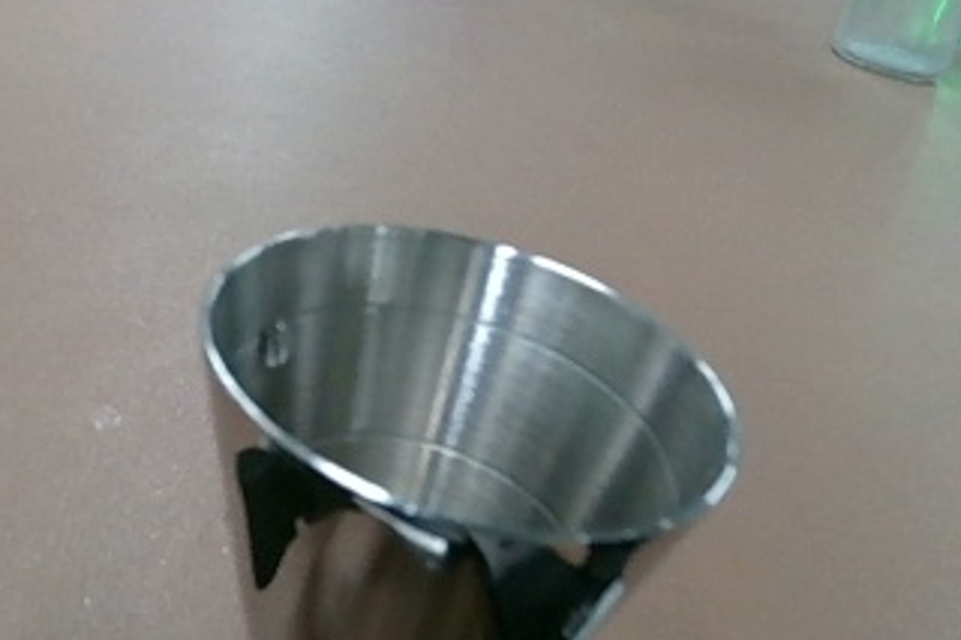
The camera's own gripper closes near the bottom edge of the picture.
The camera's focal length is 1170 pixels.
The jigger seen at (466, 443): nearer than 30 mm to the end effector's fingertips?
Nope.
